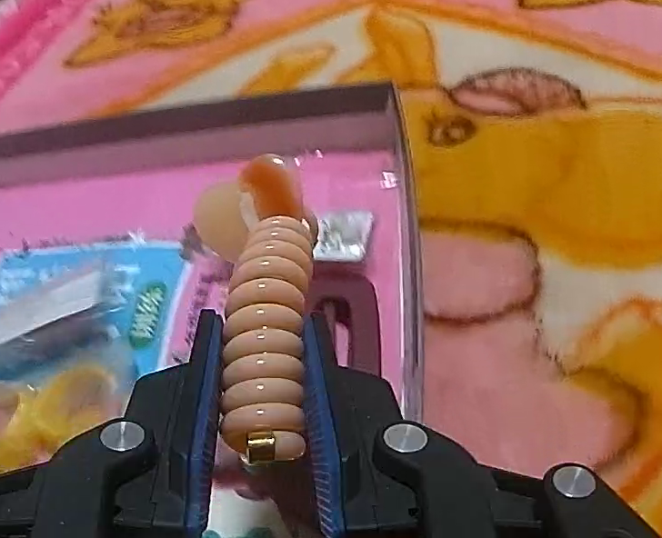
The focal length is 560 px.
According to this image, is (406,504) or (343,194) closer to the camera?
(406,504)

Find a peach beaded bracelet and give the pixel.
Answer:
[266, 312]

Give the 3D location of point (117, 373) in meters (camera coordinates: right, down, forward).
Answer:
(-0.080, 0.042, 0.201)

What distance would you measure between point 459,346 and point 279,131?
0.477 ft

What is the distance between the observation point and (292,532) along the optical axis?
0.17 m

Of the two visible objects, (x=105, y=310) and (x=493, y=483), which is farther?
(x=105, y=310)

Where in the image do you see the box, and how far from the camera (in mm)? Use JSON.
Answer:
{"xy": [175, 122], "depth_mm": 284}

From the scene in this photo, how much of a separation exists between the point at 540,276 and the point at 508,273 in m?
0.01

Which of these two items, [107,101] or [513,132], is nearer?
[513,132]

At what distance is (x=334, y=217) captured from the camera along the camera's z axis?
0.24 meters

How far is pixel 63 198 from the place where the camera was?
0.30 meters

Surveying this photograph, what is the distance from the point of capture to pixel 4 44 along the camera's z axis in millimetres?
482

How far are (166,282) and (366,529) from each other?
19.1 cm

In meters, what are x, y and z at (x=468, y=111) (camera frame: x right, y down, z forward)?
(0.078, -0.085, 0.294)

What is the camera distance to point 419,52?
34.0cm

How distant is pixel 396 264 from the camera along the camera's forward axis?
233 mm

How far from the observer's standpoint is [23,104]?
39.2 centimetres

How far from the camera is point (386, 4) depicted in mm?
388
